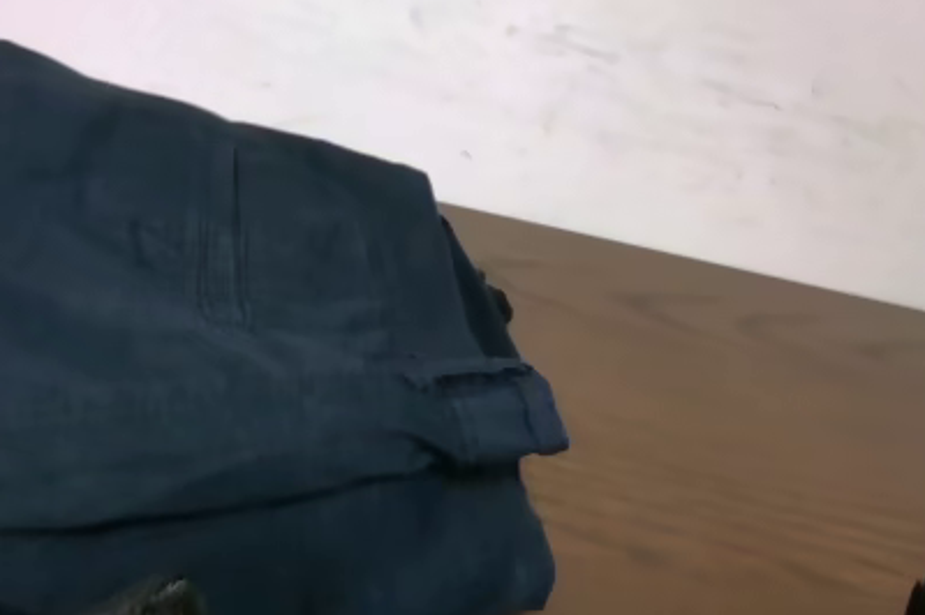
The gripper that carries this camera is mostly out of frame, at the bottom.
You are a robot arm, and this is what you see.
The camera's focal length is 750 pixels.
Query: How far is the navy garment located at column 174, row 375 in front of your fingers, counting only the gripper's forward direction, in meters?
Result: 0.130 m
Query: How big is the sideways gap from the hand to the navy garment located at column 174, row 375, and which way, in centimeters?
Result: 11.7 cm to the left
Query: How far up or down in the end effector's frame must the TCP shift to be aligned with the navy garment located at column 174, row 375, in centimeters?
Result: 3.7 cm down
